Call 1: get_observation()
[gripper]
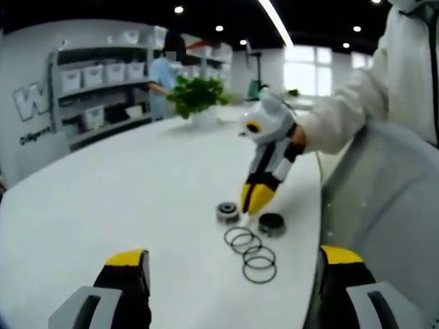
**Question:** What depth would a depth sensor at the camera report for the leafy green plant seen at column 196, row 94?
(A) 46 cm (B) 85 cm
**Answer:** B

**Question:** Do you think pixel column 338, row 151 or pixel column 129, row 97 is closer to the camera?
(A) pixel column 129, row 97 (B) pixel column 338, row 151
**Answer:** B

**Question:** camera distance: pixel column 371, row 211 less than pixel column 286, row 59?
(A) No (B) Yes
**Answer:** B

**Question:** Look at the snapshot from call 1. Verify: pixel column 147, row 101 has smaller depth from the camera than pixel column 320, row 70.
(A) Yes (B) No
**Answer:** A

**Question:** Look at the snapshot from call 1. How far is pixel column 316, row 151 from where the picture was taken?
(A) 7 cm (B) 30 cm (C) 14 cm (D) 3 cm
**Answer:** B

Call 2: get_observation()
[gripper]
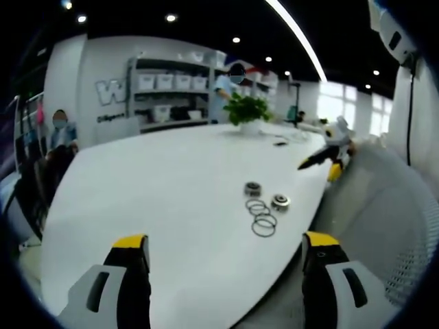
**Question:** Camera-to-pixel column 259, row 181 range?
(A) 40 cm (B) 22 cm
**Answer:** A

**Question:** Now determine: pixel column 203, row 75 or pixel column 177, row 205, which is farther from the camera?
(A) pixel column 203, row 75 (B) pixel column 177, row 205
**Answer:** A

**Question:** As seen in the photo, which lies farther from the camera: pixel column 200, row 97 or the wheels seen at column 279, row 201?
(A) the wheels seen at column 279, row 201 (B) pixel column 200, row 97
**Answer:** B

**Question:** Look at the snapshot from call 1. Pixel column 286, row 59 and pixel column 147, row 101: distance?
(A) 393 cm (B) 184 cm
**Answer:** A

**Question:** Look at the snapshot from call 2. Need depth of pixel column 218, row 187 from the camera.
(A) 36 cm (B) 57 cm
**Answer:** A

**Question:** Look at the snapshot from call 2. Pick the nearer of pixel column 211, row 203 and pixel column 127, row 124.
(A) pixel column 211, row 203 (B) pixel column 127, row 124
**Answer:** A

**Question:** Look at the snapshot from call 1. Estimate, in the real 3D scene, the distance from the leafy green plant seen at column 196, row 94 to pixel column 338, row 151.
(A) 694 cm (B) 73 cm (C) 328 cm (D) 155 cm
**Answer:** B

